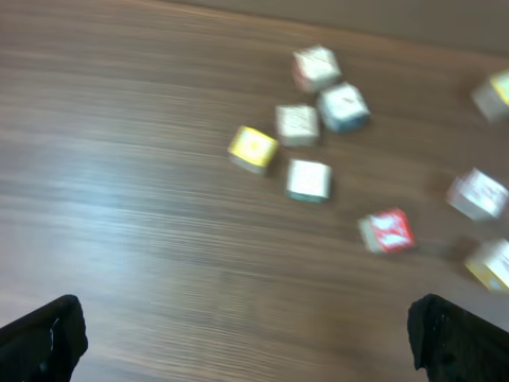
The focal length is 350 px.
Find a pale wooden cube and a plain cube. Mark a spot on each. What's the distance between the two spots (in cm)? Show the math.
Pale wooden cube: pixel (498, 264), depth: about 29.0 cm
Plain cube: pixel (308, 173), depth: about 31.3 cm
Gap across the image: about 17.8 cm
Depth gap = 31.3 - 29.0 = 2.3 cm
Distance = sqrt(gap across the image^2 + depth gap^2) = sqrt(17.8^2 + 2.3^2) = 17.9 cm
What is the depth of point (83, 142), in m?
0.356
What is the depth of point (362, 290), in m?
0.316
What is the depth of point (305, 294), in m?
0.316
